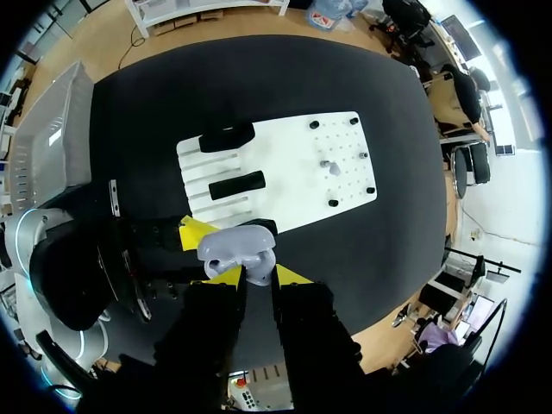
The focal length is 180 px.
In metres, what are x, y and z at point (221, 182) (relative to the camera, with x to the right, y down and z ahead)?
(-0.052, -0.022, 0.213)

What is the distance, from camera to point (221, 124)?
23.6 centimetres

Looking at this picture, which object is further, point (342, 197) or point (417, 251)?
point (417, 251)

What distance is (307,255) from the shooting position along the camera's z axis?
0.893ft

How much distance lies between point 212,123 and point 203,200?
0.109m

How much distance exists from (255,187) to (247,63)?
209mm

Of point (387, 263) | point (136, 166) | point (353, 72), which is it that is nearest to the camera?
point (136, 166)

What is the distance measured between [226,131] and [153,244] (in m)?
0.154

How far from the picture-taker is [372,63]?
0.271 meters

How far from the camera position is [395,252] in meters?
0.307

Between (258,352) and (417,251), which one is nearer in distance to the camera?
(258,352)

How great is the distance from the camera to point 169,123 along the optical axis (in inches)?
8.73

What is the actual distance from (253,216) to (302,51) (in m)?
0.307

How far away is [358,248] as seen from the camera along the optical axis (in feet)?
0.946

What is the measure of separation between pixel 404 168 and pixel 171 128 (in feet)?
1.433

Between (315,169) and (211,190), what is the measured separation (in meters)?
0.147

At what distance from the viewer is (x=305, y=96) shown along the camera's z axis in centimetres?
25.3

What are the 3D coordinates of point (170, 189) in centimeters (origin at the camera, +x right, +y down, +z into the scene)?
(-13.2, -1.6, 23.0)

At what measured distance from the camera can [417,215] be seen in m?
0.313

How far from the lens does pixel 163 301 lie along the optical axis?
0.234 meters

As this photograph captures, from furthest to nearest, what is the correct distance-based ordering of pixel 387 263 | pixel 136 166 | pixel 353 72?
pixel 387 263, pixel 353 72, pixel 136 166

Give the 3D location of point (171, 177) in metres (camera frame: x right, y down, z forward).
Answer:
(-0.131, -0.033, 0.229)
